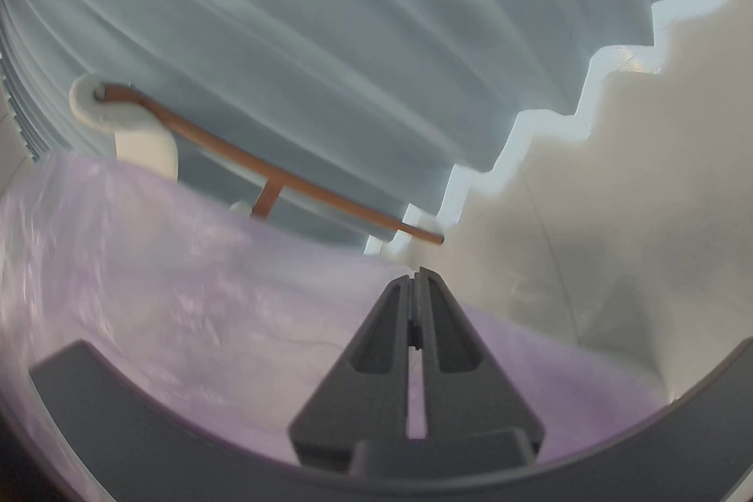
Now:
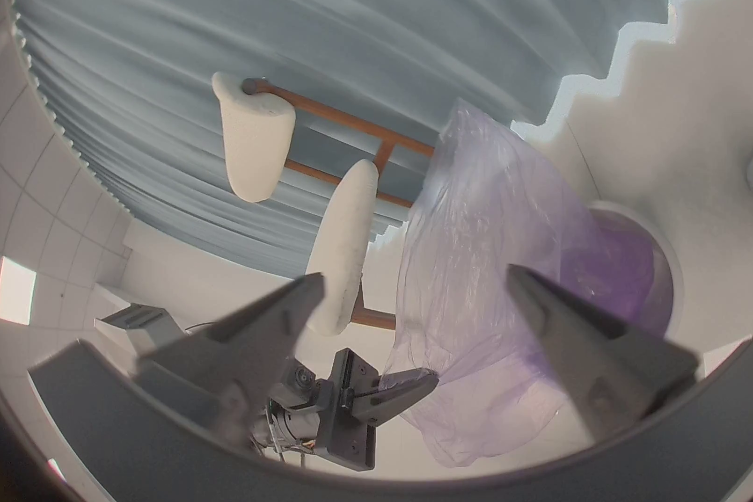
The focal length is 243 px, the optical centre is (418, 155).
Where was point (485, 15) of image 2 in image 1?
[412, 24]
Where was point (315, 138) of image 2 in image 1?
[215, 168]
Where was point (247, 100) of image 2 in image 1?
[91, 108]
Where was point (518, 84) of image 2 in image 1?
[455, 119]
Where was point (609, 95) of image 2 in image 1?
[576, 138]
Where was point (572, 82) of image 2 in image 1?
[529, 118]
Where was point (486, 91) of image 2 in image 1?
[409, 125]
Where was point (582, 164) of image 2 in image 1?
[537, 229]
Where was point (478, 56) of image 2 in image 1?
[398, 77]
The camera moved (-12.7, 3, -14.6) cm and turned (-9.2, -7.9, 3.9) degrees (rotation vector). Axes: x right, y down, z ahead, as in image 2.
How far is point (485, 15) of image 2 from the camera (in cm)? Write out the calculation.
In image 1: (412, 24)
Lens distortion: too large to triangulate
Estimated depth ≈ 49.4 cm
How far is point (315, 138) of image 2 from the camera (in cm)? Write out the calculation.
In image 1: (215, 168)
Lens distortion: too large to triangulate
Estimated depth ≈ 74.9 cm
